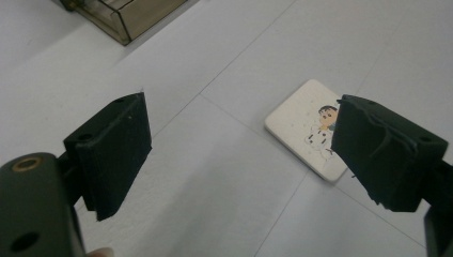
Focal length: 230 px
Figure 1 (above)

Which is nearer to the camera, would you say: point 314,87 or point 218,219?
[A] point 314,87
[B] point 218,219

[B]

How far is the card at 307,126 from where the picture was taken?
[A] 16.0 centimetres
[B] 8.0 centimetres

[A]

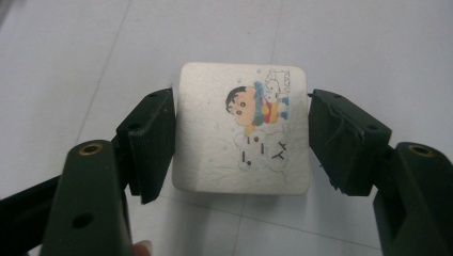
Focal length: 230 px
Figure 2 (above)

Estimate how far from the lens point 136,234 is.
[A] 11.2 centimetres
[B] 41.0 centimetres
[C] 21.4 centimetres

[A]

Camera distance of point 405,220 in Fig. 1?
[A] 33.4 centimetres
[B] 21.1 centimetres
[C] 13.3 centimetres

[C]

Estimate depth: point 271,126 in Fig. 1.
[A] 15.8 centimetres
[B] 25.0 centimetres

[A]

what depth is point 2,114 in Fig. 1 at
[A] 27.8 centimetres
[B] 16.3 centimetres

[B]

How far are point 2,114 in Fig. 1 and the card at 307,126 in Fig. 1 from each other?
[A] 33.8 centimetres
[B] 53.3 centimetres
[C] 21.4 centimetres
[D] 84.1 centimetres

[C]

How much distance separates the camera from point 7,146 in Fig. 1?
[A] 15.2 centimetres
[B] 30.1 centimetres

[A]

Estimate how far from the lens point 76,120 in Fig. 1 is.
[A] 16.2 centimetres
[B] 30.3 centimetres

[A]

